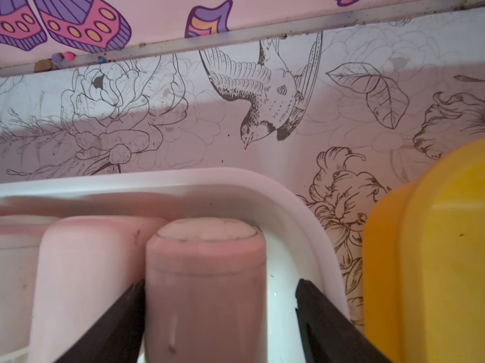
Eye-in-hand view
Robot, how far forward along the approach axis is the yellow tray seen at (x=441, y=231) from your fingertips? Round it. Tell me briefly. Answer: Around 4 cm to go.
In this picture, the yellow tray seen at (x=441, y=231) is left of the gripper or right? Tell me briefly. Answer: Right, no doubt.
